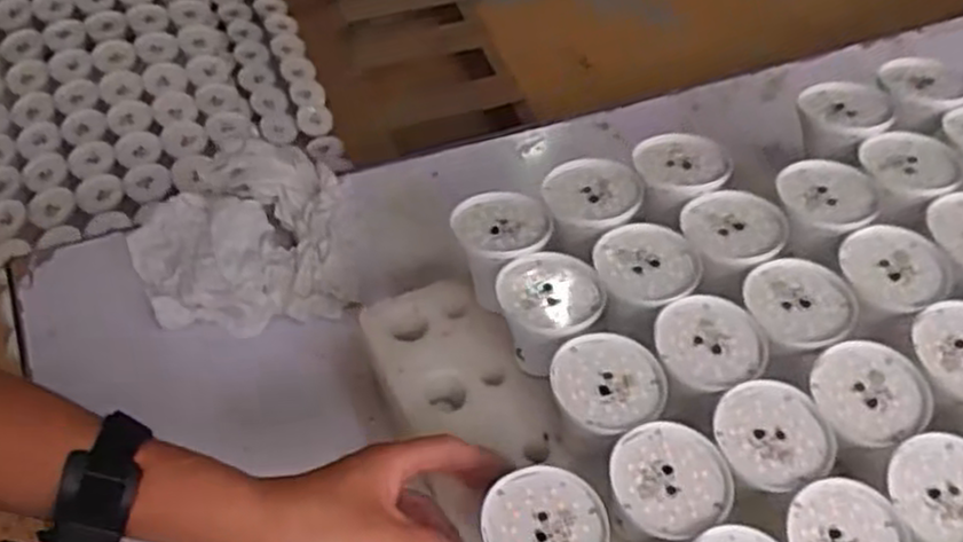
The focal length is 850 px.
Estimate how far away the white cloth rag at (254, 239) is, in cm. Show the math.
Edge pixels: (126, 239), (345, 239)
Actual span: about 19.1 cm
Apparent span = 345 - 126 = 219 px
Distance from the camera = focal length * actual span / apparent span = 850 * 19.1 / 219 = 74.1 cm
